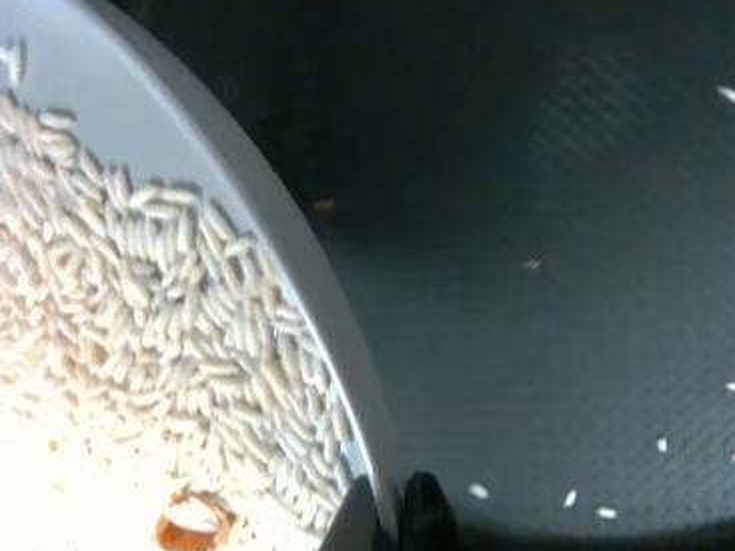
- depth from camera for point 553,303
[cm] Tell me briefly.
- 22.3 centimeters, roughly.
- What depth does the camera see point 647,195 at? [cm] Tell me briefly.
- Roughly 20.8 centimeters.
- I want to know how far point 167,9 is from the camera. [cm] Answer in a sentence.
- The depth is 24.0 centimeters.
